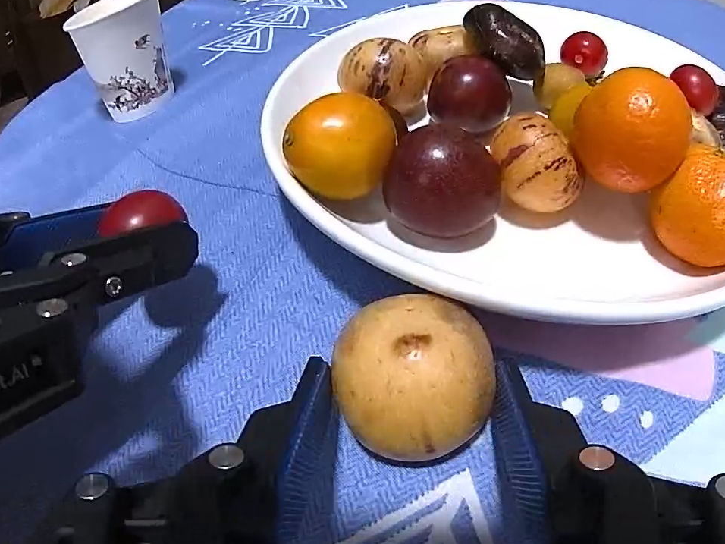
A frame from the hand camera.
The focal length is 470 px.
If someone pokes the right side of the tomato at x=142, y=211 from the camera's perspective, does it slide farther or closer with respect to the round yellow fruit at x=414, y=375?
farther
In a photo editor, should I drag the round yellow fruit at x=414, y=375 right or left to bring it horizontally closer to the tomato at x=142, y=211?
left
